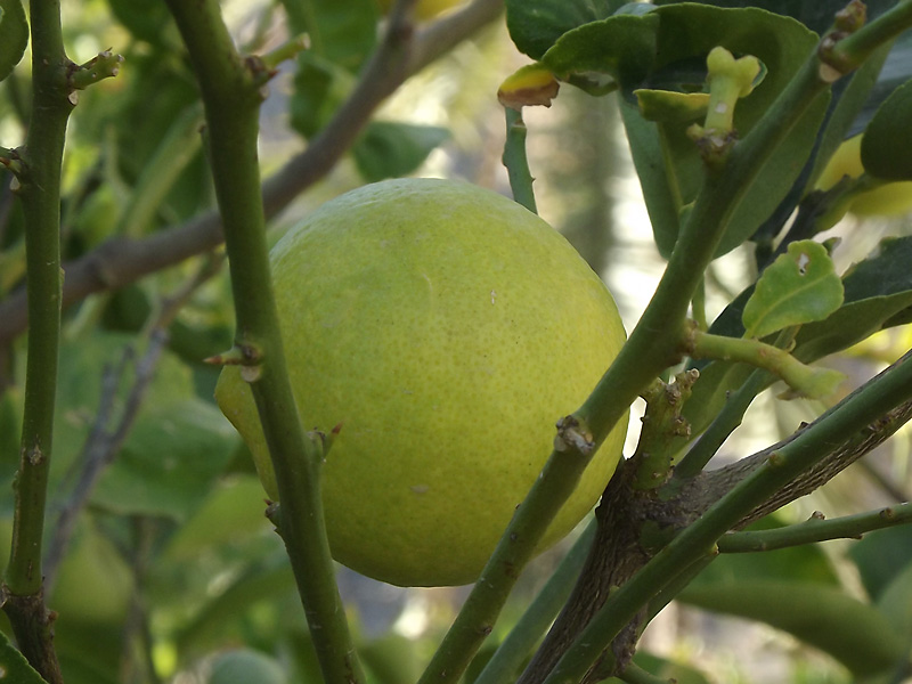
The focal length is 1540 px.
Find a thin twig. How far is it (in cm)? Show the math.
Location: (104, 418)
Opposite edges: (45, 585), (213, 257)
Size in the image = sqrt((213 - 45)^2 + (585 - 257)^2) = 369 px
True size: about 8.5 cm
Distance from the camera = focal length * true size / size in the image = 1540 * 8.5 / 369 = 35.5 cm
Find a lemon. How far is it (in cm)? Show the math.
Location: (434, 371)
Opposite edges: (431, 583), (434, 182)
Size in the image = sqrt((434 - 431)^2 + (583 - 182)^2) = 401 px
True size: about 6.6 cm
Distance from the camera = focal length * true size / size in the image = 1540 * 6.6 / 401 = 25.3 cm
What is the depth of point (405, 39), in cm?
46.0
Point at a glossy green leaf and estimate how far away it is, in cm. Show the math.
Location: (811, 618)
Opposite edges: (683, 591), (906, 650)
Size in the image = sqrt((906 - 683)^2 + (650 - 591)^2) = 231 px
True size: about 6.1 cm
Distance from the camera = focal length * true size / size in the image = 1540 * 6.1 / 231 = 40.7 cm
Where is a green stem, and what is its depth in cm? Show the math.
Location: (766, 361)
Opposite edges: (691, 336), (838, 385)
Size in the image = sqrt((838 - 691)^2 + (385 - 336)^2) = 155 px
True size: about 2.2 cm
Distance from the camera = focal length * true size / size in the image = 1540 * 2.2 / 155 = 21.9 cm
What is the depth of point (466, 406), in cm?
25.1
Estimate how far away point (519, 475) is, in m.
0.256
